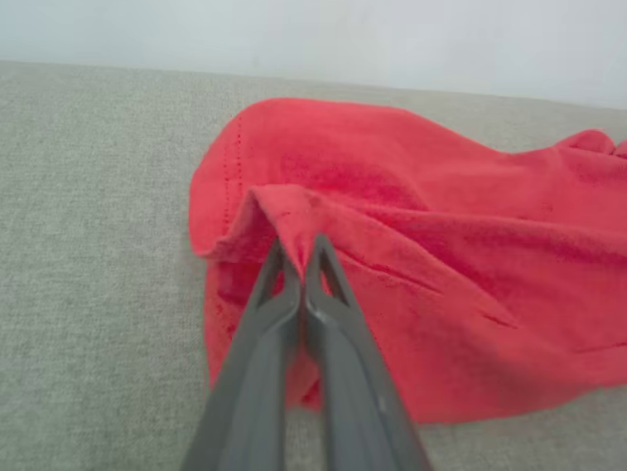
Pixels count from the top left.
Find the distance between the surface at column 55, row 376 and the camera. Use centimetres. Maybe 12.1 cm.
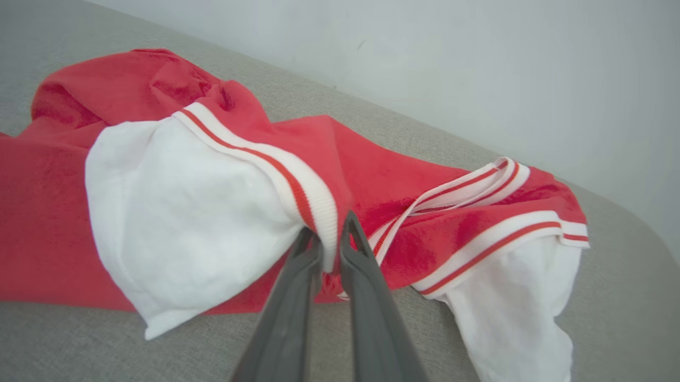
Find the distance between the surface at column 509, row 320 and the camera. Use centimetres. Maybe 14.5 cm.
